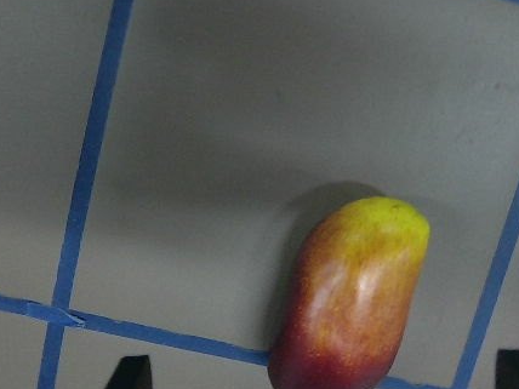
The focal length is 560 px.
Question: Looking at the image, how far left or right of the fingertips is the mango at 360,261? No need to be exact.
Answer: right by 27 mm

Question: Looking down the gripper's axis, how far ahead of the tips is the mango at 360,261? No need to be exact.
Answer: 109 mm

